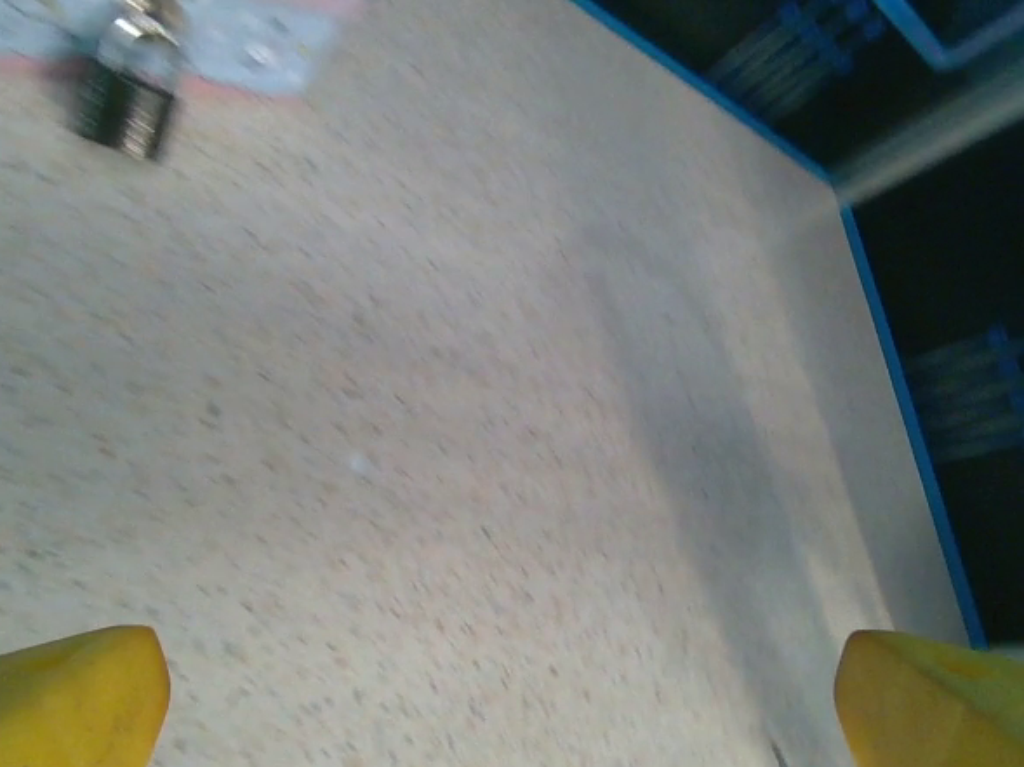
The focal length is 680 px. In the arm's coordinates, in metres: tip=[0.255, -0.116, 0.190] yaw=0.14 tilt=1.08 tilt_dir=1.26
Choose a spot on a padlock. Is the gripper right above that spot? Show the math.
Padlock: at (127, 94)
Where the gripper would land: (153, 701)
Offset right in the image ≈ -0.062 m
Offset up in the image ≈ 0.212 m
Image right, in the arm's axes = (cos(yaw), sin(yaw)) = (cos(0.14), sin(0.14)) = (0.990, 0.140)
Image up, in the arm's axes = (-sin(yaw), cos(yaw)) = (-0.140, 0.990)
Move = offset right × image right + offset up × image up = -0.062 × (0.990, 0.140) + 0.212 × (-0.140, 0.990) = (-0.091, 0.201) m
Target = tip + move = (0.255, -0.116) + (-0.091, 0.201) = (0.164, 0.085) m
Distance to move = √((-0.091)² + 0.201²) = 0.221 m
Lined up (within 0.02 m)? 0.221 ≥ 0.02, so no
